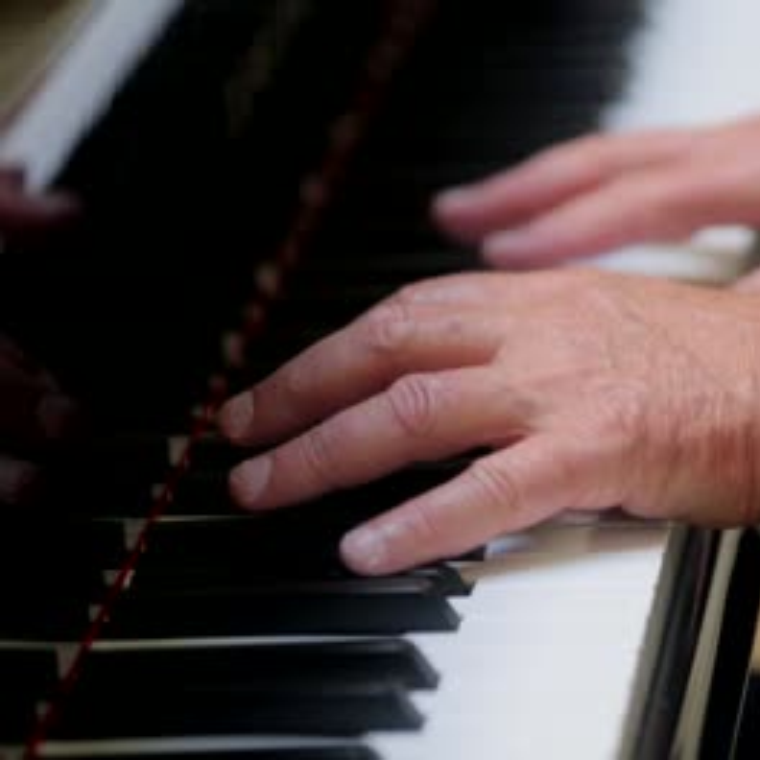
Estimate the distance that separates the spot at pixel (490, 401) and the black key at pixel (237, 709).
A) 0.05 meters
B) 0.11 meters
B) 0.11 meters
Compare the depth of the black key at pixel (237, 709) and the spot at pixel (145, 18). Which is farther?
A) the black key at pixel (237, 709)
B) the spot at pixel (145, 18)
B) the spot at pixel (145, 18)
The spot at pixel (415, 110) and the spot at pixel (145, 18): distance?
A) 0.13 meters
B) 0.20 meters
B) 0.20 meters
